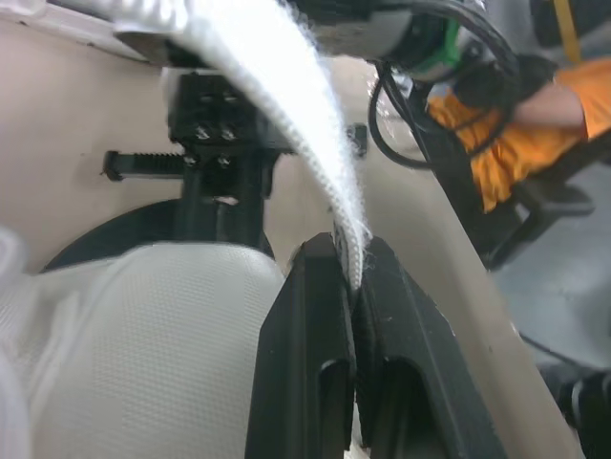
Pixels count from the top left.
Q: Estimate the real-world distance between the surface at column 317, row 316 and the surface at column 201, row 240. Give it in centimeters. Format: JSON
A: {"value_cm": 9.5}
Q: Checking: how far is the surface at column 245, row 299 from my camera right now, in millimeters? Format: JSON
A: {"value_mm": 101}
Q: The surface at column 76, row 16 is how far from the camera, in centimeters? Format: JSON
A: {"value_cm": 28.2}
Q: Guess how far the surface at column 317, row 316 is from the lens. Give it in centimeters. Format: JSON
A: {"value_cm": 6.3}
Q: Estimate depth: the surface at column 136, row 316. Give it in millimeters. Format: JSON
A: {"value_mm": 93}
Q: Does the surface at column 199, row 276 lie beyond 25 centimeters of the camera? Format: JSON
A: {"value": false}
